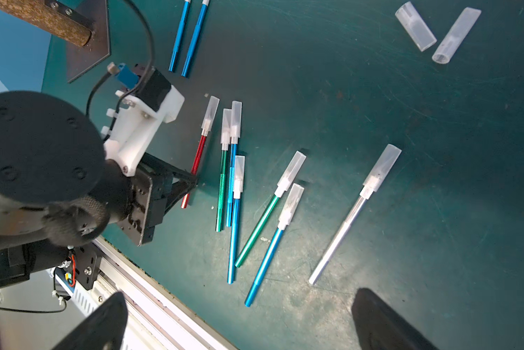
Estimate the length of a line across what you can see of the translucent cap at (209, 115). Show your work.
Physical size: about 4.9 cm
Opposite edges: (204, 135), (215, 97)
Size in pixels = sqrt((215 - 204)^2 + (135 - 97)^2) = 40 px
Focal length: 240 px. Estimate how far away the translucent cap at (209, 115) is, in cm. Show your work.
Depth = focal length * physical size / size in pixels = 240 * 4.9 / 40 = 29.4 cm
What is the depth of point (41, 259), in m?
0.402
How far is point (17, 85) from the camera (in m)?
0.549
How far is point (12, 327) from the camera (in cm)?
56.4
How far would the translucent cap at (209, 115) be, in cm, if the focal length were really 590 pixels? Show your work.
Depth = focal length * physical size / size in pixels = 590 * 4.9 / 40 = 72.3 cm
